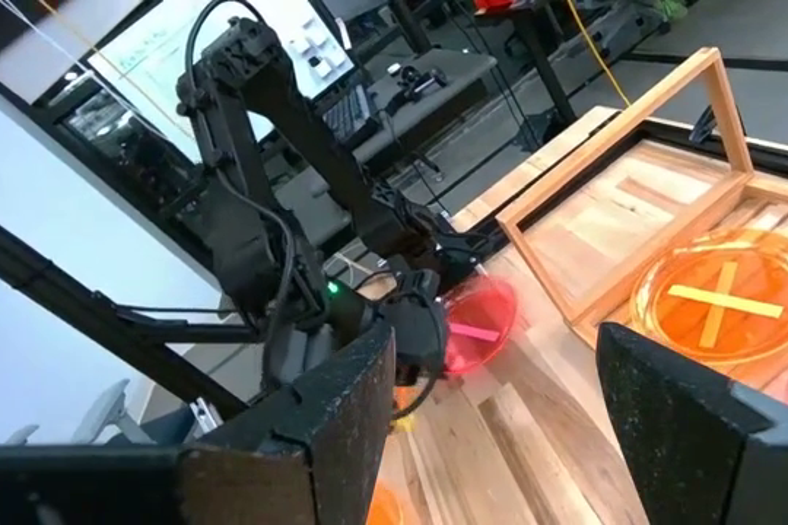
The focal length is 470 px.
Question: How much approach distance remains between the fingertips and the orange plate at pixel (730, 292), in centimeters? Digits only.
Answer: 29.6

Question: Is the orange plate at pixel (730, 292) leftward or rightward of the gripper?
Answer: right

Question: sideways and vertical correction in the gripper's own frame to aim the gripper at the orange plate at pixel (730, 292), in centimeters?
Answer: right: 24.1 and down: 12.0

